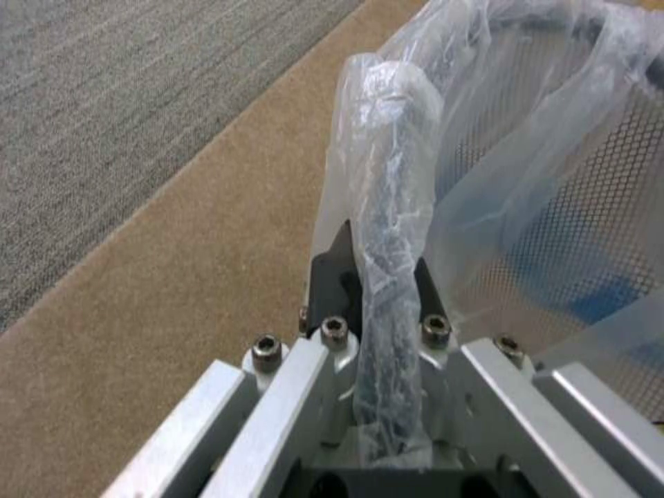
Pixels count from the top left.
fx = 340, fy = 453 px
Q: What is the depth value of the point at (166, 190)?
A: 446 mm.
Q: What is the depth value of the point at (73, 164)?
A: 437 mm.
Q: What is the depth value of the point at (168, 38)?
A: 583 mm.
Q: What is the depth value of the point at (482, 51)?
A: 144 mm.
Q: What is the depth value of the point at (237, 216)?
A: 451 mm.
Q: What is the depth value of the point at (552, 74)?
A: 157 mm.
